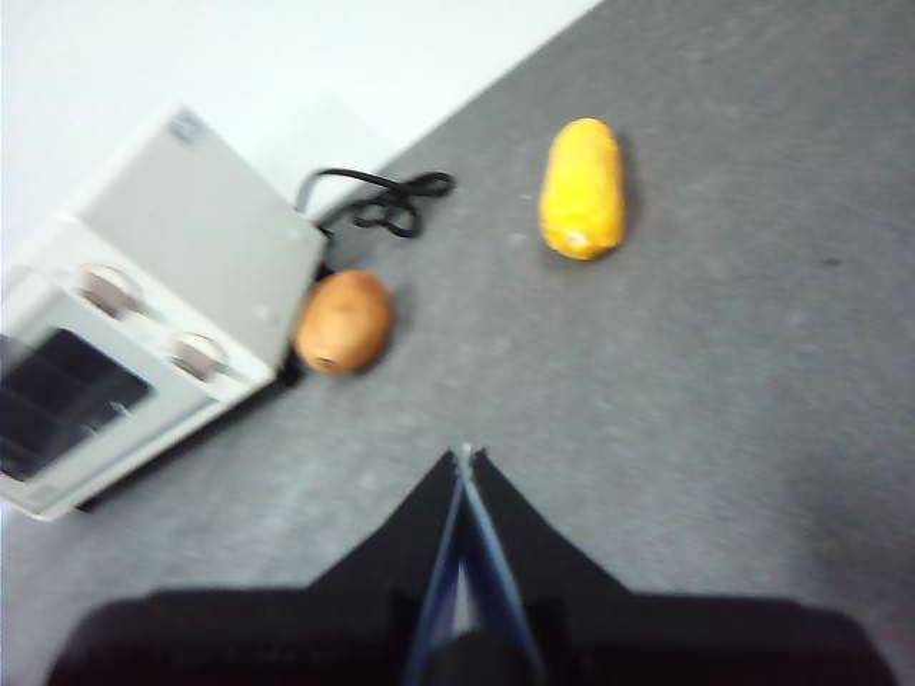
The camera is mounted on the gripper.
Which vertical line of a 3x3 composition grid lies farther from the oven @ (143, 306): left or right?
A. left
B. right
B. right
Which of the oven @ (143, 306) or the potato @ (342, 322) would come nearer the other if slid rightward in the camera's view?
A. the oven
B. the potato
A. the oven
